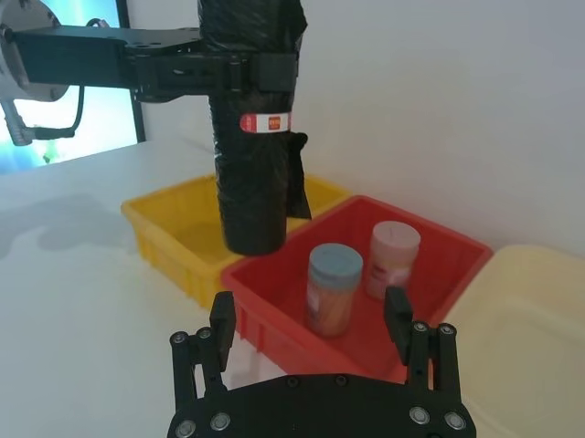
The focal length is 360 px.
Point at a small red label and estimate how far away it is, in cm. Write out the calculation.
Pixel: (264, 121)
Opposite edges: (239, 123), (290, 123)
Size in pixels = 290 - 239 = 51 px
Real size ≈ 3.3 cm
Distance from the camera = focal length · real size / size in pixels = 360 · 3.3 / 51 = 23.3 cm
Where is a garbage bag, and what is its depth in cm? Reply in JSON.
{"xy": [255, 192], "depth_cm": 24.0}
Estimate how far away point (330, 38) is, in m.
0.502
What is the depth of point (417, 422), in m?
0.095
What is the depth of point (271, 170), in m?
0.237
